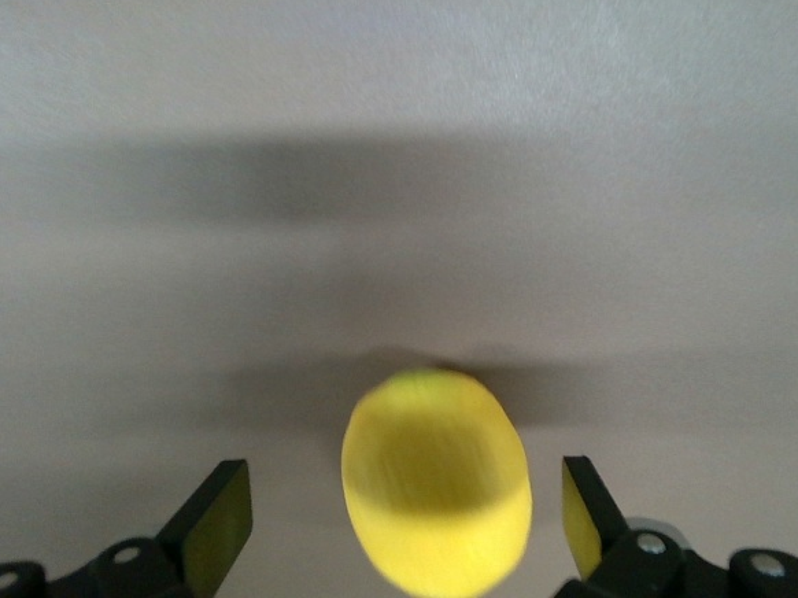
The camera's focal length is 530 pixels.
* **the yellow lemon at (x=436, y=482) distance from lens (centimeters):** 15
